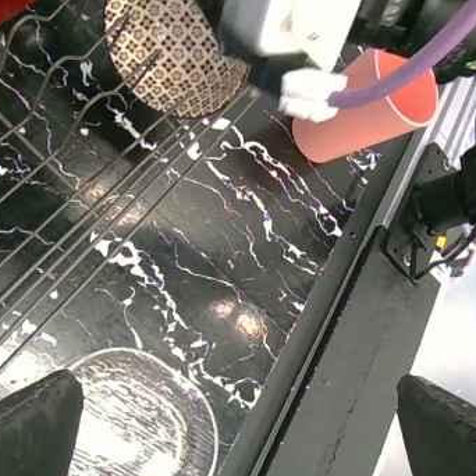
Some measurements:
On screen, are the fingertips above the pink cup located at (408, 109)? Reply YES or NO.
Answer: NO
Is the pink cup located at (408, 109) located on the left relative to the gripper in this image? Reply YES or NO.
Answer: NO
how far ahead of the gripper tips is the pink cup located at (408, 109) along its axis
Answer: 15.7in
